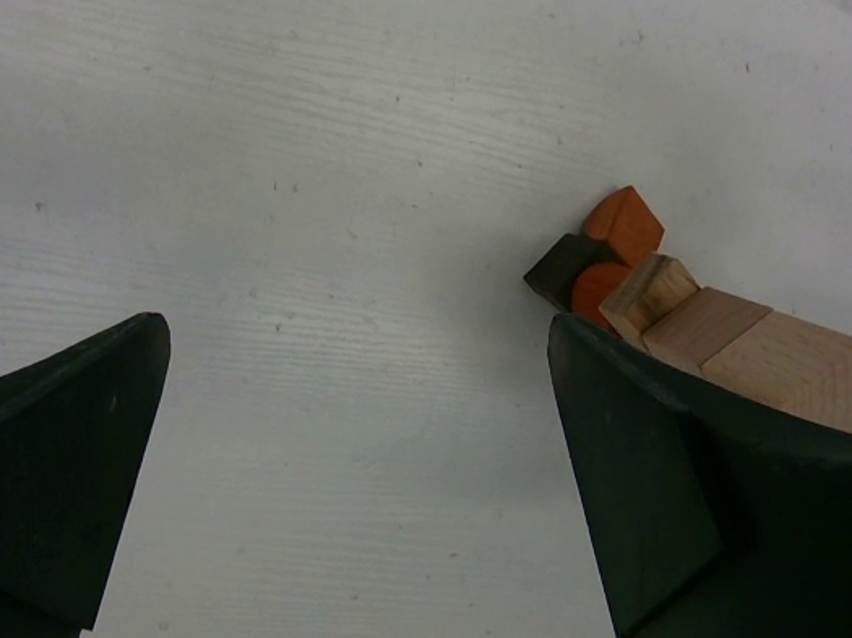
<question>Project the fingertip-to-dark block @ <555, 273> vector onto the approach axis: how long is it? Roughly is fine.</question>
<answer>Approx. 9 centimetres</answer>
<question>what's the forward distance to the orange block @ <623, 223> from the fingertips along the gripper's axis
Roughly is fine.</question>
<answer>Approx. 11 centimetres</answer>
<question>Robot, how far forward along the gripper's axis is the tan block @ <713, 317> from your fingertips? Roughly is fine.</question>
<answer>Approx. 4 centimetres</answer>
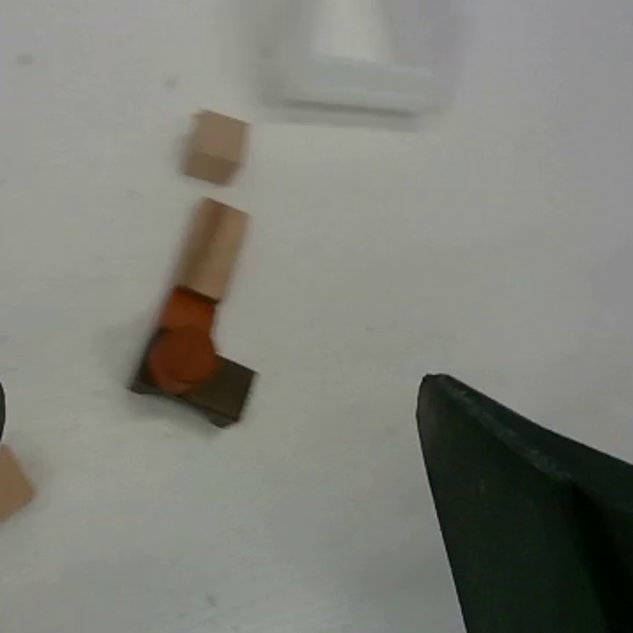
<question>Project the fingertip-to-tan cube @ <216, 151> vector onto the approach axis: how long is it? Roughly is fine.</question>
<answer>Approx. 26 centimetres</answer>
